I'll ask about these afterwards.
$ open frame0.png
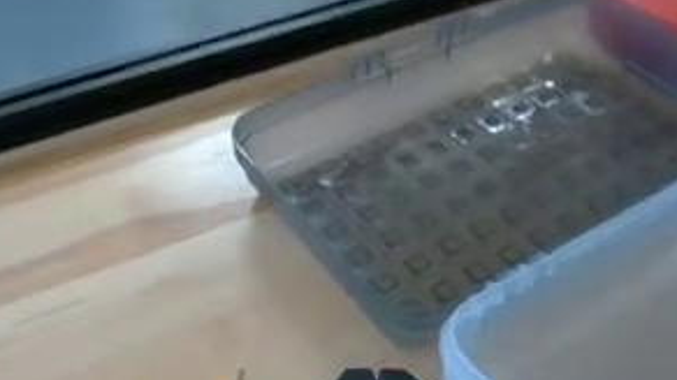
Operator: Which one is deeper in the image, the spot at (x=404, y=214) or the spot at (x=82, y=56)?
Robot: The spot at (x=82, y=56) is deeper.
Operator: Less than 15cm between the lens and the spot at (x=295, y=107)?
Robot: no
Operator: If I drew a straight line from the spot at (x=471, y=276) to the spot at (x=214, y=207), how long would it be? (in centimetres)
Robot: Approximately 12cm.
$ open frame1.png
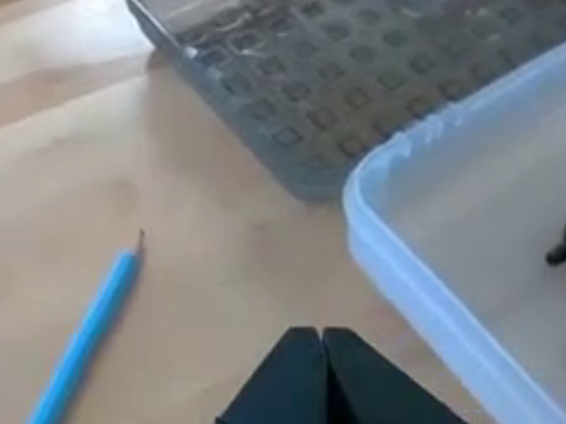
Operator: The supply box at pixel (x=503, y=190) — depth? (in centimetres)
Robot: The depth is 28cm.
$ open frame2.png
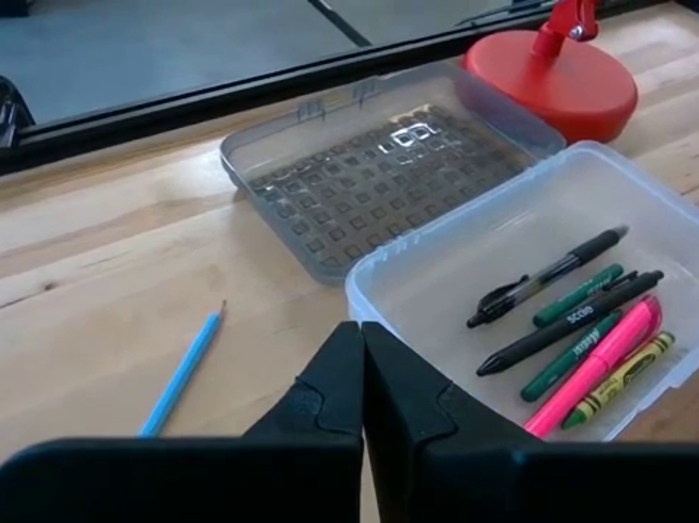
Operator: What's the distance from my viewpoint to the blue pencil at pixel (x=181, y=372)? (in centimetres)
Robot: Maybe 23cm.
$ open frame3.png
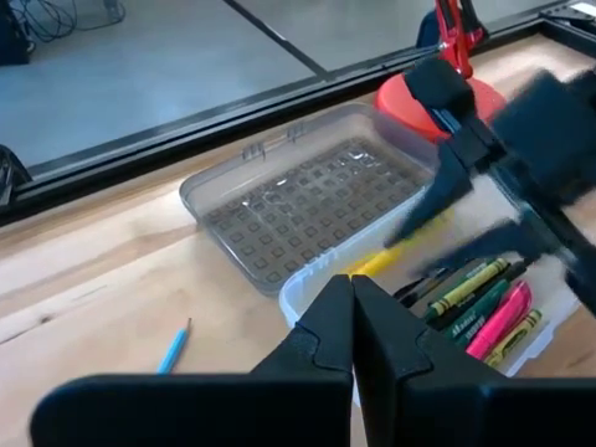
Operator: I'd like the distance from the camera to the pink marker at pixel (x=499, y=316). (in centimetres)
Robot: Estimated at 27cm.
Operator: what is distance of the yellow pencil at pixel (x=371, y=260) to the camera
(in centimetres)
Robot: Close to 31cm.
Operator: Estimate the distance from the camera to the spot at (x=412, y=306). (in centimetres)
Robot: Approximately 28cm.
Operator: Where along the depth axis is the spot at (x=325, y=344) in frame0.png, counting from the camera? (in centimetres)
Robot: It's about 28cm away.
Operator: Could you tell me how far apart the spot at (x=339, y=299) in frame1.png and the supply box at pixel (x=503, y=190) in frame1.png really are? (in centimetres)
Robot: It's about 7cm.
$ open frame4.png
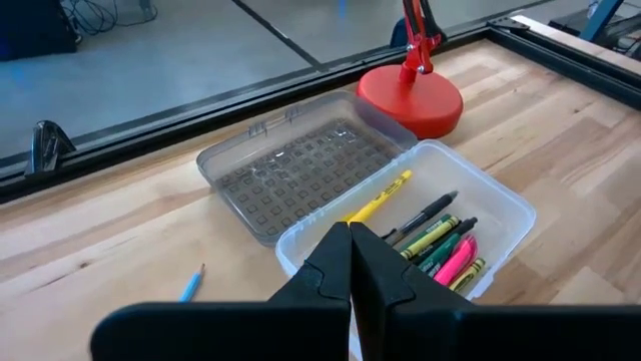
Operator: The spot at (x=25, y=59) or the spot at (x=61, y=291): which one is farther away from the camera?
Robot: The spot at (x=25, y=59) is farther.
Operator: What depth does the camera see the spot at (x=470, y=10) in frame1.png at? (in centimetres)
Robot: The spot at (x=470, y=10) in frame1.png sits about 34cm away.
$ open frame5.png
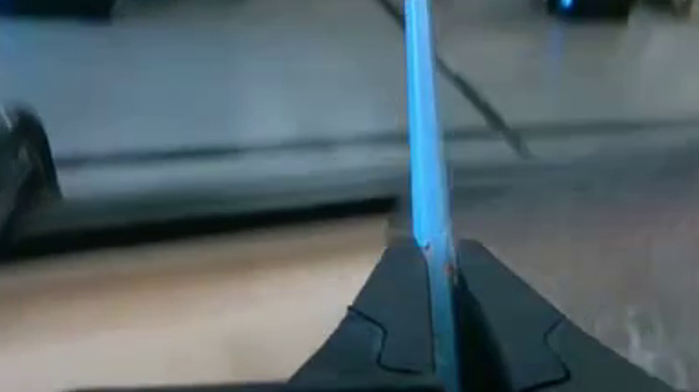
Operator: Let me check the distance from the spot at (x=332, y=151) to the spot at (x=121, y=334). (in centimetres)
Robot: Close to 187cm.
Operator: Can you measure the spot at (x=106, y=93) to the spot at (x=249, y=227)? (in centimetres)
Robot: Roughly 214cm in a straight line.
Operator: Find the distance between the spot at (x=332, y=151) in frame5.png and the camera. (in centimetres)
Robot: Somewhere near 208cm.
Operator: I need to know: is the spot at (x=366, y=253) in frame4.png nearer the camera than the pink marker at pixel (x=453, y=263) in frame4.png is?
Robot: yes
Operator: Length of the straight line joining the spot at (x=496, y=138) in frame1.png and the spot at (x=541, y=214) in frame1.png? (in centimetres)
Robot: It's about 3cm.
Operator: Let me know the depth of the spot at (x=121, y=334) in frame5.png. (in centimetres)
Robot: It's 22cm away.
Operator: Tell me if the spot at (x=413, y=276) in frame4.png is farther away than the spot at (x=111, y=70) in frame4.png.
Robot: no
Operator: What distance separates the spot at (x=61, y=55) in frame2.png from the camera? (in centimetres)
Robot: Roughly 211cm.
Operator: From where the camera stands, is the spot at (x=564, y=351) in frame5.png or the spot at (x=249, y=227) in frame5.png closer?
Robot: Closer: the spot at (x=564, y=351) in frame5.png
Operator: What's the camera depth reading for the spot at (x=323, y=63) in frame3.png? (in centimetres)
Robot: 254cm.
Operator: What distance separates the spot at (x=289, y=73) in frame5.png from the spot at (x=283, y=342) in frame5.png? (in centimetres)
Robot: Close to 238cm.
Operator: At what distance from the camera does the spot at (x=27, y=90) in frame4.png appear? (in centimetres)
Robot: Roughly 201cm.
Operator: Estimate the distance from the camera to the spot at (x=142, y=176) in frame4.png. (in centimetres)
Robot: Around 35cm.
